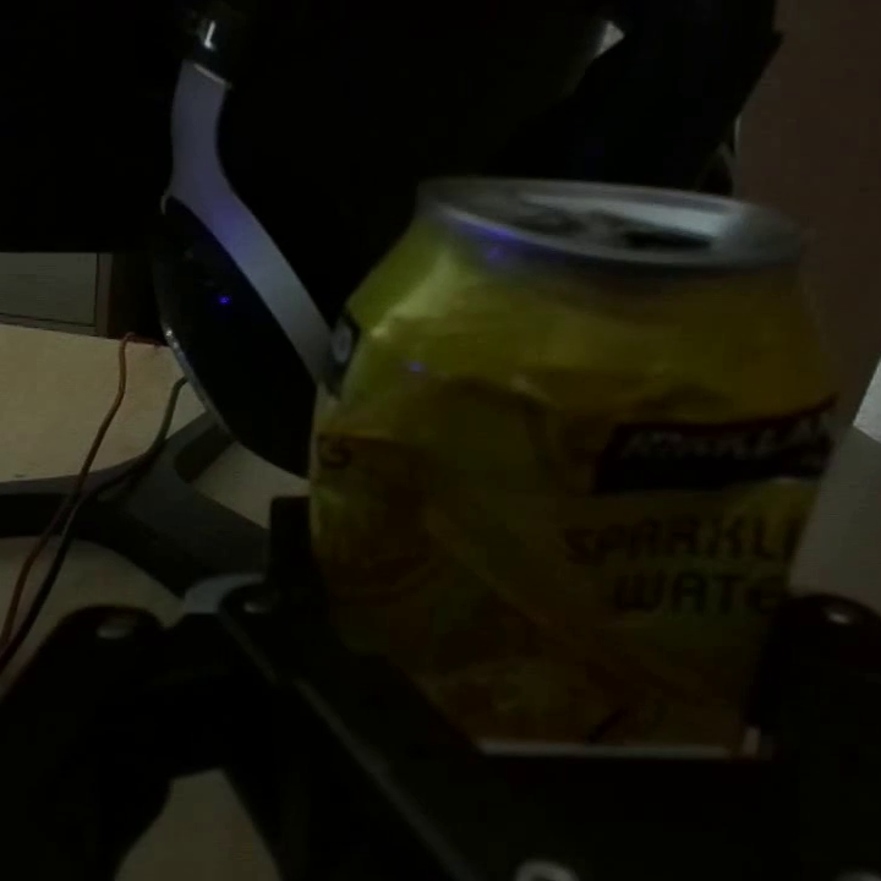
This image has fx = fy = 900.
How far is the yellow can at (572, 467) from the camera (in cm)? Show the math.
Actual size ≈ 7.0 cm
Endpoints: (314, 448), (819, 486)
Size in pixels = √((819 − 314)² + (486 − 448)²) = 506 px
Depth = focal length × actual size ÷ size in pixels = 900 × 7.0 ÷ 506 = 12.5 cm
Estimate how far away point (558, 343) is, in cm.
11.7
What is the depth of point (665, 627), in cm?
13.1
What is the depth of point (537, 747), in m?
0.14
